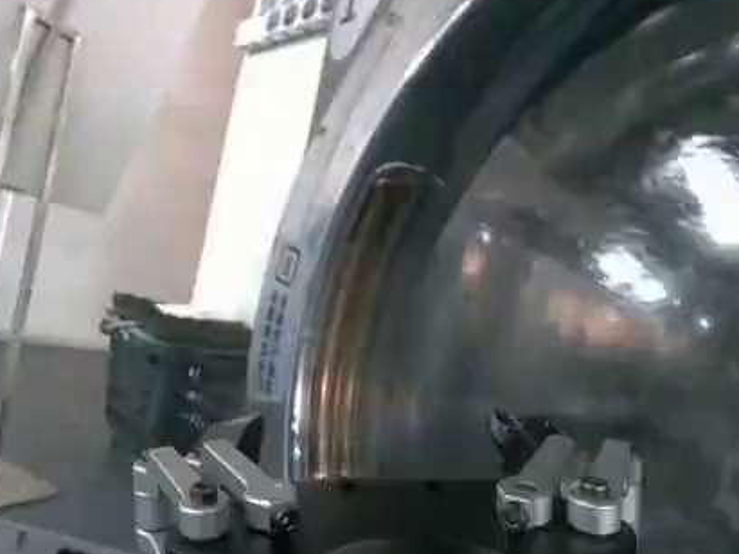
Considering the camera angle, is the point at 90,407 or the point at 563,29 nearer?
the point at 563,29

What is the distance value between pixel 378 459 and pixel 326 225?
140mm

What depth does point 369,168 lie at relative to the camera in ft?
1.052

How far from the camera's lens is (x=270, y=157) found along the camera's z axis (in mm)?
1909

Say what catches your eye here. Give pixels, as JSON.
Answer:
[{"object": "chrome ring", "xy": [365, 288]}]

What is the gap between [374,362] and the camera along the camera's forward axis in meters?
0.352

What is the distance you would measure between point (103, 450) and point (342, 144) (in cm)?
172.6

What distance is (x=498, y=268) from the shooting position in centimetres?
34.1

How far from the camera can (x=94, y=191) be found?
1.511 meters

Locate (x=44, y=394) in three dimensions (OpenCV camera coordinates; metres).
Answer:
(-1.248, 0.450, 2.229)

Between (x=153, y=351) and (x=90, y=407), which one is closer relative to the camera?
(x=153, y=351)

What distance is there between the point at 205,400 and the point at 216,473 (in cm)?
170.4

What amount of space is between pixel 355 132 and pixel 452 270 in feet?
0.315

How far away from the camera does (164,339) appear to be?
1621mm

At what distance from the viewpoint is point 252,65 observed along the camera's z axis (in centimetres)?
200.7

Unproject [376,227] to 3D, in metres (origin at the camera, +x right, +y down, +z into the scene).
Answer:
(0.004, -0.028, 0.335)

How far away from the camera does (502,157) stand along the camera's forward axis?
1.081ft

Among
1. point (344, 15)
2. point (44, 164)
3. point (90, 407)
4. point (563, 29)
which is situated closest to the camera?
point (563, 29)
